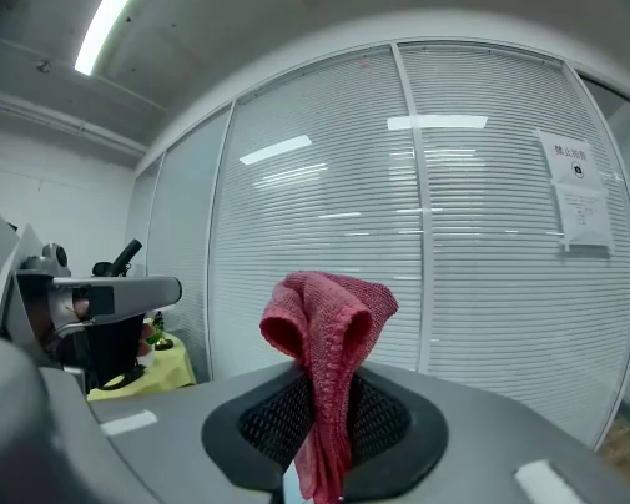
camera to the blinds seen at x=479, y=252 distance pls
0.543 metres

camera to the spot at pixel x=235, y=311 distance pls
1.001 metres

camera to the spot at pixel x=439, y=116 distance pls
0.635 metres

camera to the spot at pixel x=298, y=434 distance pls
0.074 metres

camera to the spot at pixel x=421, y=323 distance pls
0.610 metres

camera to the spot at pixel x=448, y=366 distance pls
0.537 metres

